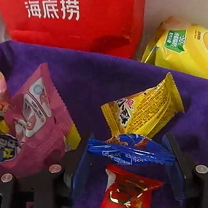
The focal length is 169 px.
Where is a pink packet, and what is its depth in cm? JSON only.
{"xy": [29, 115], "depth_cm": 10.3}
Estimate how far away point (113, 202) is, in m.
0.119
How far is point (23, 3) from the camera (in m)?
0.180
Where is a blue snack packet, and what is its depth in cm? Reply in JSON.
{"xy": [129, 151], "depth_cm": 9.8}
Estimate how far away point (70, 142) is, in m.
0.133
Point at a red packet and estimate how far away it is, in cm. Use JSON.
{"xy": [125, 203], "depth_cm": 11.8}
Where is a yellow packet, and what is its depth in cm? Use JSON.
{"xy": [144, 110], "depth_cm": 14.8}
